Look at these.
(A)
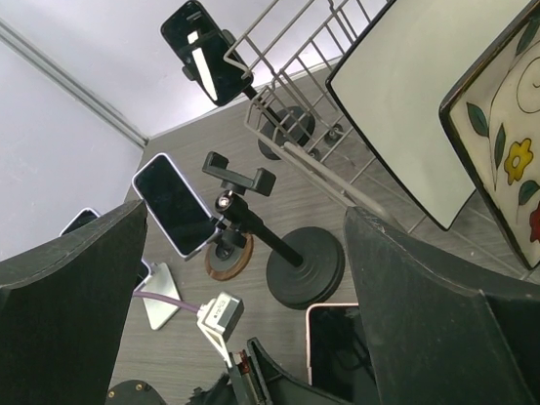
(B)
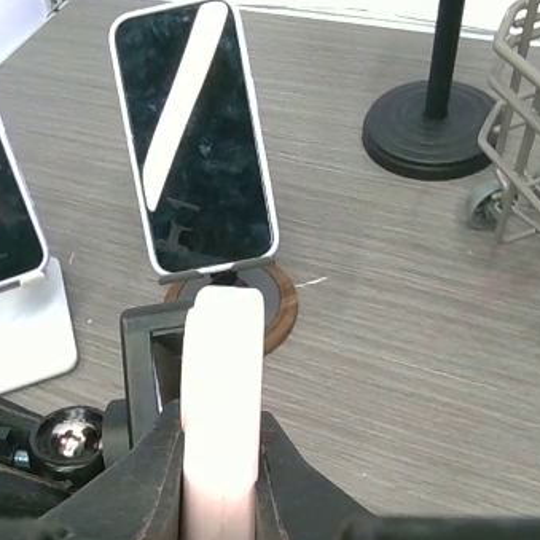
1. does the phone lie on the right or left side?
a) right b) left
b) left
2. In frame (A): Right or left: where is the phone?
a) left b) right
a) left
